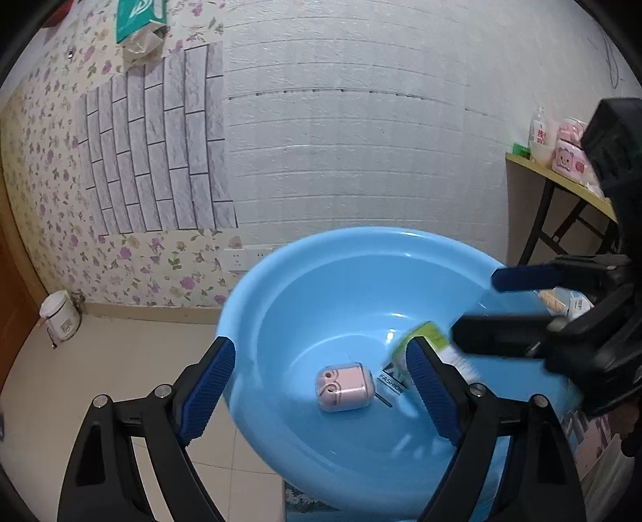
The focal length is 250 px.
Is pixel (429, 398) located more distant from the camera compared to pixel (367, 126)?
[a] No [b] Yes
a
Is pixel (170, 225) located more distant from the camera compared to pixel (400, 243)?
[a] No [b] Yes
b
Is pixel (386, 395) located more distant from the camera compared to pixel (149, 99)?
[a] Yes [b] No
b
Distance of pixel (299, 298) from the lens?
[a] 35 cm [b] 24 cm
b
